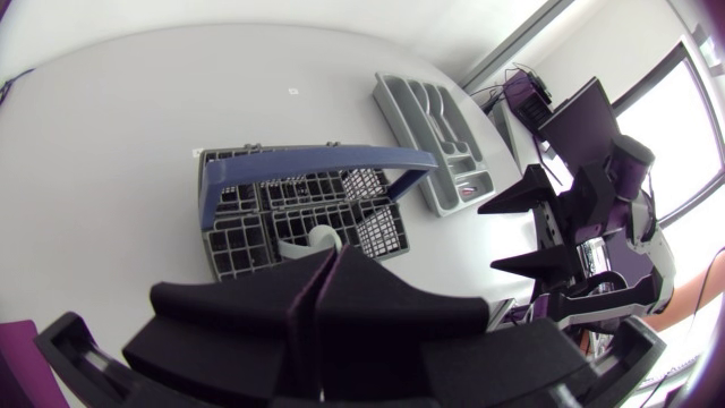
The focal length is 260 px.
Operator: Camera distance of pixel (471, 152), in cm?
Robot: About 66.8 centimeters from the camera.
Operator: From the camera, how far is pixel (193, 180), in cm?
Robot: 32.2 centimeters from the camera.
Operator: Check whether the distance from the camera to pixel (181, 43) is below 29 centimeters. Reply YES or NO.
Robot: NO.
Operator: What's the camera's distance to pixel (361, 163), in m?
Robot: It's roughly 0.186 meters from the lens.
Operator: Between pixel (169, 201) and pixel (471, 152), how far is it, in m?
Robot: Close to 0.711 meters.
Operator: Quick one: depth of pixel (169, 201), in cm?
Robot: The depth is 29.2 centimeters.
